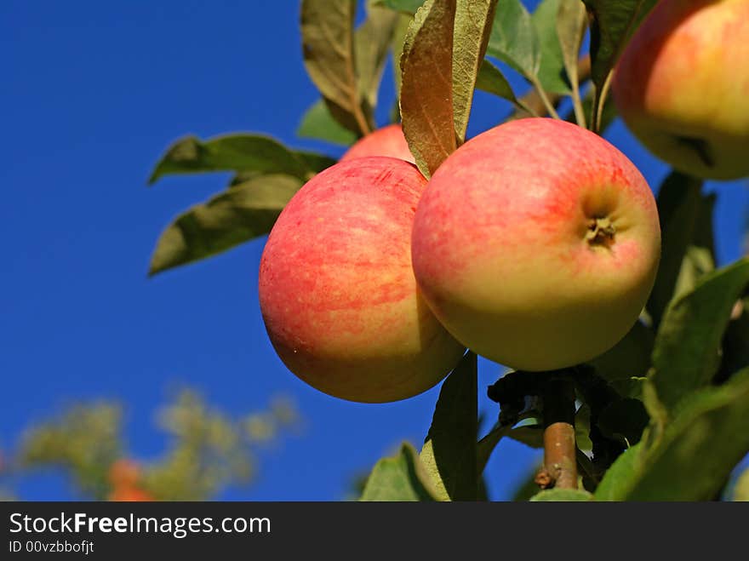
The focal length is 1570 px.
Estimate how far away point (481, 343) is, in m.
0.40
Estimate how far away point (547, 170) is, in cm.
39.2
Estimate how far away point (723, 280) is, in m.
0.36
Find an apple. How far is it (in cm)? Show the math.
Location: (537, 243)
Edges: (520, 119), (552, 368)
Size in the image = √((552 - 520)² + (368 - 119)²) = 251 px
Actual size ≈ 6.3 cm
Depth = focal length · actual size / size in the image = 1570 · 6.3 / 251 = 39.4 cm
